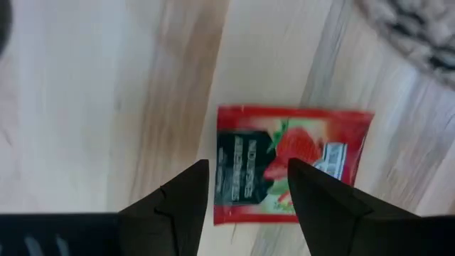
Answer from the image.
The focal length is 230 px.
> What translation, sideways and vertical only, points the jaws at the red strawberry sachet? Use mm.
9 right and 15 up
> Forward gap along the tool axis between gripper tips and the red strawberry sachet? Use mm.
8
